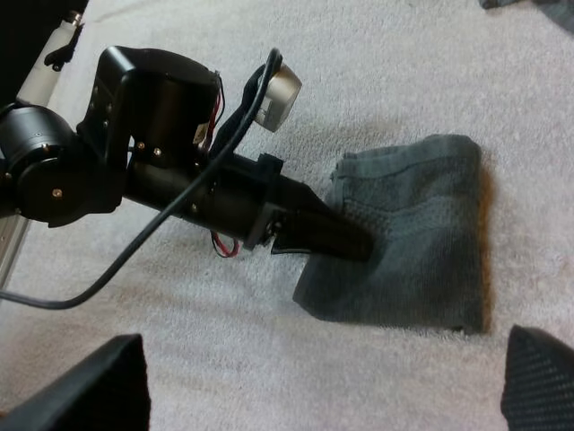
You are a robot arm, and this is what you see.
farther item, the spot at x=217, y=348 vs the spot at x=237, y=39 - the spot at x=237, y=39
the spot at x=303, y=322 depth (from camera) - 46.0 centimetres
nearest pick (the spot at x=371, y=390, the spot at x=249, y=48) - the spot at x=371, y=390
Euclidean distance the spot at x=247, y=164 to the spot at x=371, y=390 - 19.2 centimetres
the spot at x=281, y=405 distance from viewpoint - 44.4 centimetres
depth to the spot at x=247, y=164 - 39.6 centimetres
